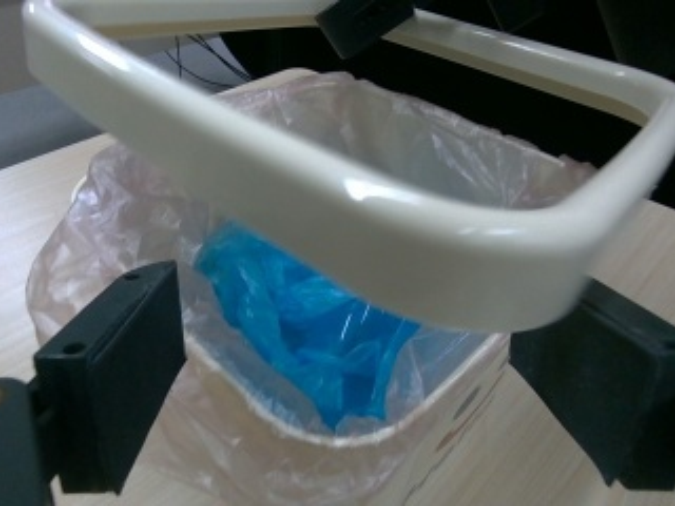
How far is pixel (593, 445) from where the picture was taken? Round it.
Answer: Pixel (593, 445) sits about 8 centimeters away.
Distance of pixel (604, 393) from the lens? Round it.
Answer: Around 8 centimeters.
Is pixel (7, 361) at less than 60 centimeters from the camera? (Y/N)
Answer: Y
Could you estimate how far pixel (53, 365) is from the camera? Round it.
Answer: I'd estimate 6 centimeters.
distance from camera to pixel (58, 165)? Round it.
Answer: I'd say 45 centimeters.
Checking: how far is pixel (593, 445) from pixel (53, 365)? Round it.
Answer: The distance is about 9 centimeters.
